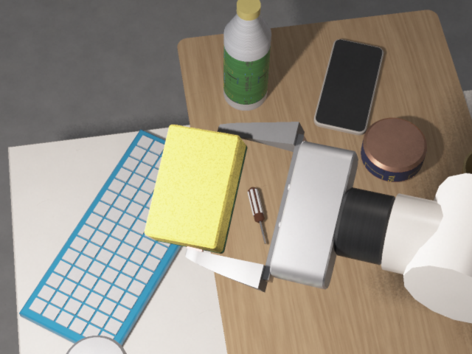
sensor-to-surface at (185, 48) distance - 1.49 m
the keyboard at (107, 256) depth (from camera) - 1.31 m
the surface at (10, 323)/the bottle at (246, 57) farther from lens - The surface at (10, 323)
